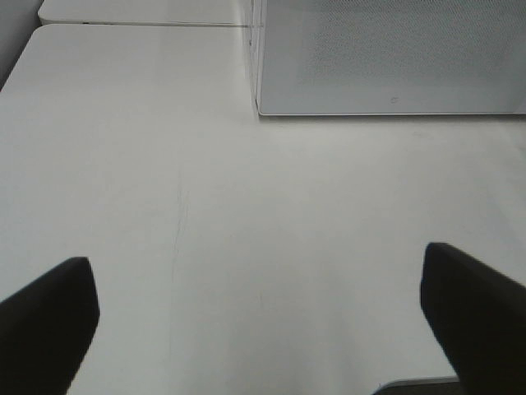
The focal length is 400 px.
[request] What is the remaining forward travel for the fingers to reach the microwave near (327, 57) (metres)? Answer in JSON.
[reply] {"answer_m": 0.394}
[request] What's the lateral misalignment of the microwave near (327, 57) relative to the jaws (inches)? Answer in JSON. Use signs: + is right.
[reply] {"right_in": 3.3}
